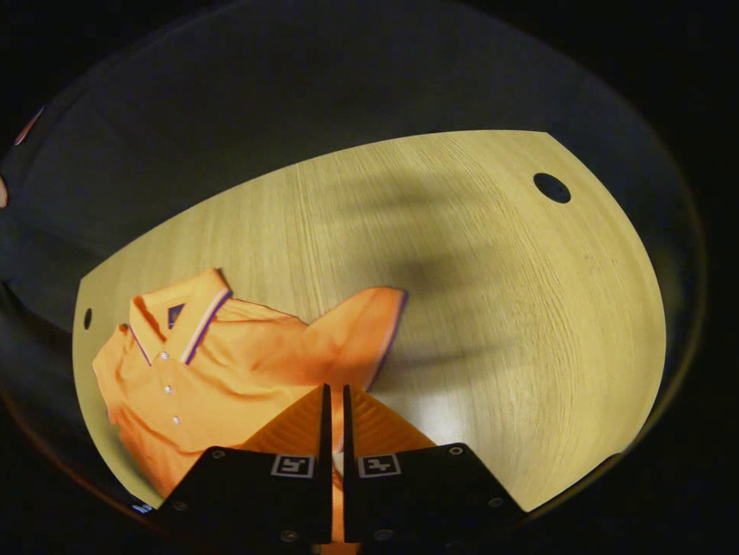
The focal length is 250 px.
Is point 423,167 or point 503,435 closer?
point 503,435

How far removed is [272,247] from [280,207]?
6.0 cm

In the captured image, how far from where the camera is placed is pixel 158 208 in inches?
10.64

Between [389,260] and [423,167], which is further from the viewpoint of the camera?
[423,167]

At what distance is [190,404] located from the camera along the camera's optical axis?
0.17 metres

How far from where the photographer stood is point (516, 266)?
0.649ft

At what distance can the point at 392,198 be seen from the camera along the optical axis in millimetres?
246

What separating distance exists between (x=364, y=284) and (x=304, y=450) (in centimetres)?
15.8

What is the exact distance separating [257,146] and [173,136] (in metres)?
0.11

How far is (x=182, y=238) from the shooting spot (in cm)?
27.3

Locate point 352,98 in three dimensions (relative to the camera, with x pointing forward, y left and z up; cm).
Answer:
(20.8, 0.9, 22.7)

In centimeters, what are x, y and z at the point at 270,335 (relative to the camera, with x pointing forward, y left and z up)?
(19.5, 8.4, -5.7)

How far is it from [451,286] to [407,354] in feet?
0.24

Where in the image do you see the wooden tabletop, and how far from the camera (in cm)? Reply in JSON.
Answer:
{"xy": [493, 308], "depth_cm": 18.6}

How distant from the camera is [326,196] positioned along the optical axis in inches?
10.25

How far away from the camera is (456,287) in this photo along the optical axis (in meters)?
0.20

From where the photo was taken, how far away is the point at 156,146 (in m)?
0.17

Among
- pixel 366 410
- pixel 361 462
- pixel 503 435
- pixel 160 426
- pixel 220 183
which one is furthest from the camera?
pixel 220 183

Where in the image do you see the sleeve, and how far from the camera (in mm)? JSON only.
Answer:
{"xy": [361, 339], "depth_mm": 188}
